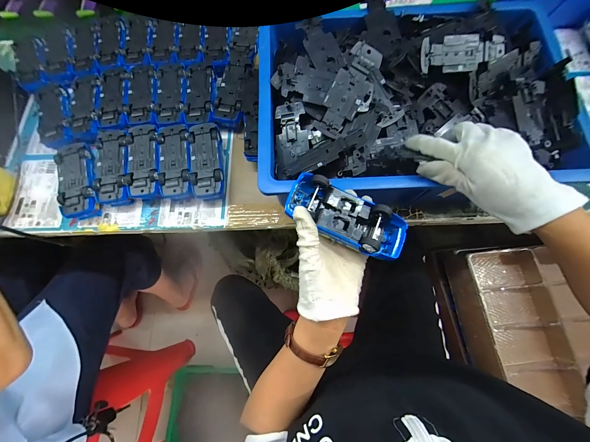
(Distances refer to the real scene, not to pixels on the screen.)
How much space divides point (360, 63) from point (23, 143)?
62.9 centimetres

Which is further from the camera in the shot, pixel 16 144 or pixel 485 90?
pixel 16 144

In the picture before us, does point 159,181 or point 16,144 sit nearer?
point 159,181

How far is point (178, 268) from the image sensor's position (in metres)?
1.057

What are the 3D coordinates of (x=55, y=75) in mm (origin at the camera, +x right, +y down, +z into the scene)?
(-464, -282, 484)

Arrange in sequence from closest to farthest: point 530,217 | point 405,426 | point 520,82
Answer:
point 405,426, point 530,217, point 520,82

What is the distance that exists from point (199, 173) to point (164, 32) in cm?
33.6

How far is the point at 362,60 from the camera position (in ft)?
1.112

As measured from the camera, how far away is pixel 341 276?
0.864ft

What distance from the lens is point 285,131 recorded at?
36.6 cm

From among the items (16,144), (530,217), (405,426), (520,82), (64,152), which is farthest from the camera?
(16,144)

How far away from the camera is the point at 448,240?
1169mm

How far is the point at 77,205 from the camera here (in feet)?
1.320

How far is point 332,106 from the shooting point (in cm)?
34.8

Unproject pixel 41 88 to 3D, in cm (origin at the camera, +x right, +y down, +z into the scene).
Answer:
(-47.5, -24.8, 46.9)

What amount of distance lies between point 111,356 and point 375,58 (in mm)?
996

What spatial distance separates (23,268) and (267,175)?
0.846 meters

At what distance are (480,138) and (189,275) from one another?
3.557 feet

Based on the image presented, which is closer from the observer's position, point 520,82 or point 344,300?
point 344,300

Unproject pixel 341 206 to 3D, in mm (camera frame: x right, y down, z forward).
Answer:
(50, -16, 269)

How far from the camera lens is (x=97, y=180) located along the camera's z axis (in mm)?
412

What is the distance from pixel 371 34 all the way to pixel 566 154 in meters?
0.327

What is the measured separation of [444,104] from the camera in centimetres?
39.0
